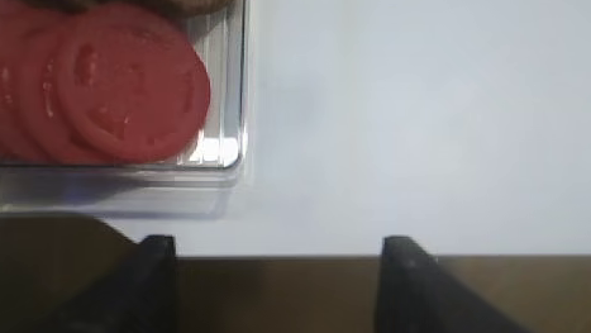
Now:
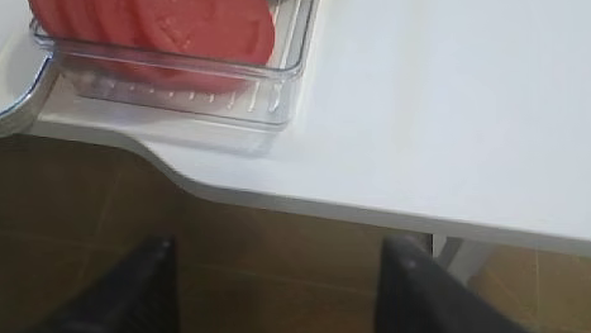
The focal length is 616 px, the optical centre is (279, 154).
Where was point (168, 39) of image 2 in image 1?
[105, 132]
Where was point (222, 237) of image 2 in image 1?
hidden
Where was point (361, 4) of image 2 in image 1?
[291, 18]
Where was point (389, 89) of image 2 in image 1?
[330, 119]
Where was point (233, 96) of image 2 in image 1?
[181, 156]
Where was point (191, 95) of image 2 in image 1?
[139, 169]
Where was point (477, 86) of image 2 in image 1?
[414, 103]
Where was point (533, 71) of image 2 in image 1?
[467, 76]
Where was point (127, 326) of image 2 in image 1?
on the gripper
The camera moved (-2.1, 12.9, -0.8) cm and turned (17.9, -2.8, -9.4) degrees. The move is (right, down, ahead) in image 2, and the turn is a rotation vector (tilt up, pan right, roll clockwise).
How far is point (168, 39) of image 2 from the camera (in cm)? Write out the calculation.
In image 1: (105, 132)
Lens distortion: small
Without the rotation = (105, 132) rotated by (-17.9, 2.8, 9.4) degrees = (122, 300)
Shift in y = 300 − 39 = 261 px
Pixels from centre = 300 − 154 = 146 px
Depth = (focal length × move down − pixels from centre × move ahead) ÷ shift = (616 × 12.9 − 146 × (-0.8)) ÷ 261 = (7946.4 − (-116.8)) ÷ 261 = 8063.2 ÷ 261 = 30.9 cm
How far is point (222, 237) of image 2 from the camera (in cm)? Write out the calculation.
In image 1: hidden, so can't triangulate
Depth ≈ 110.3 cm
